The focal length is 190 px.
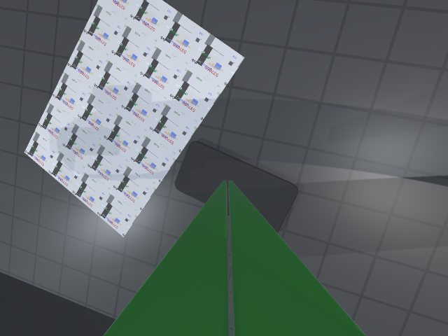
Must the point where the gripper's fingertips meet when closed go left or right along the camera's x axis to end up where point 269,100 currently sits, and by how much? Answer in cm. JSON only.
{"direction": "right", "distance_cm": 5.1}

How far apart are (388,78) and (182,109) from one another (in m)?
0.234

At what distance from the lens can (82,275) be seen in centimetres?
30.3

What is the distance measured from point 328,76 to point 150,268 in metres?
0.344

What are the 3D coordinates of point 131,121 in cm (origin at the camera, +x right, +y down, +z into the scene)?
(-12.7, -6.4, 26.1)

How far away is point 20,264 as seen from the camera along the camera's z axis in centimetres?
32.5

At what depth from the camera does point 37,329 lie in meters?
1.375

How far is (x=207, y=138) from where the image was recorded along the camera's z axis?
0.245 metres

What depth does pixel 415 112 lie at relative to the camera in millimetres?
202

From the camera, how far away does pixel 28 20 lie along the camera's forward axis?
0.904 feet

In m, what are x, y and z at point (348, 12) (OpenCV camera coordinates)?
(0.134, -0.166, 0.204)

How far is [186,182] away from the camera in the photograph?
9.74 inches

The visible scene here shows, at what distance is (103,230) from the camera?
287mm

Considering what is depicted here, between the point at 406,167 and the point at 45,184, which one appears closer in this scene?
the point at 406,167

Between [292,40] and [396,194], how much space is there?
0.209 m

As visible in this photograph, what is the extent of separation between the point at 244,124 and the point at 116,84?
0.184 meters

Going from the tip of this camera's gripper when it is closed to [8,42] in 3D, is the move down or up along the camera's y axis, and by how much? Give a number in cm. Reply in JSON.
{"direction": "up", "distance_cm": 20.6}

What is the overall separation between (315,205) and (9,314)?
2322mm

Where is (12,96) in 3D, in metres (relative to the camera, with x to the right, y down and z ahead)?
(-0.327, -0.111, 0.294)

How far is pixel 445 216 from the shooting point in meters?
0.206

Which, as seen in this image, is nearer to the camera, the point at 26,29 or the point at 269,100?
the point at 269,100

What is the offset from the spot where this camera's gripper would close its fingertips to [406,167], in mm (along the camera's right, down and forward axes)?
(197, -18, 50)

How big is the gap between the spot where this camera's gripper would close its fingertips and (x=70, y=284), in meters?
0.342

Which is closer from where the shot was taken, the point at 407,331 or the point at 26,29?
the point at 407,331

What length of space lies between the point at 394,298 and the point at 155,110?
37.3 centimetres
